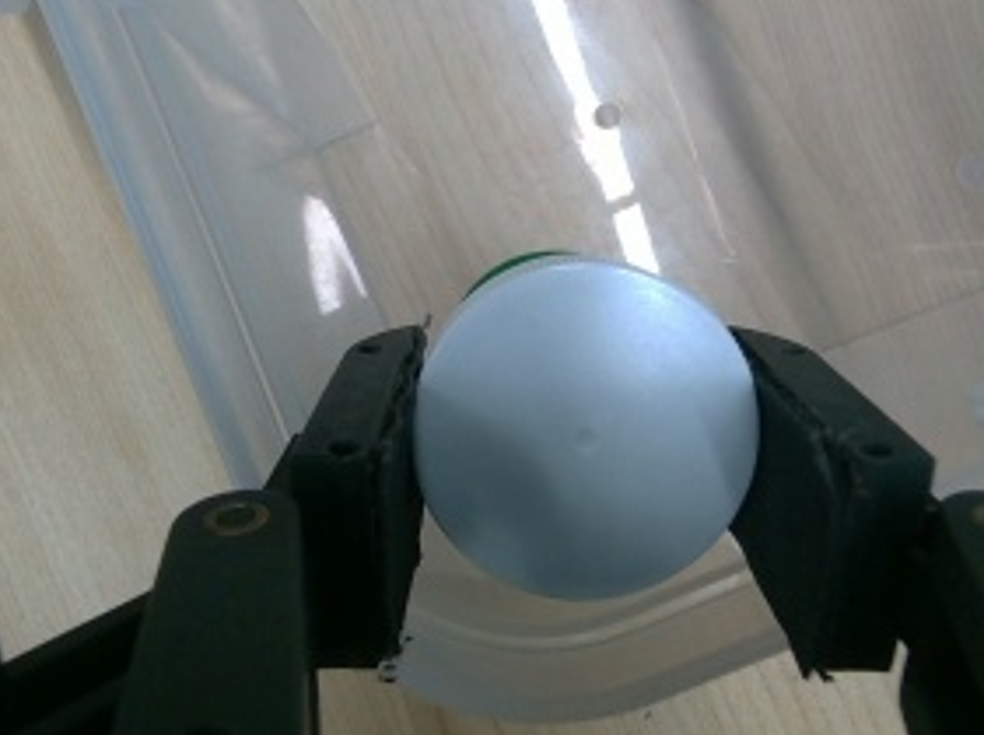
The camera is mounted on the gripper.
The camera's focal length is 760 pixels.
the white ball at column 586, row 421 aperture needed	0.039 m
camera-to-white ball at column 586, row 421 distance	0.085 m
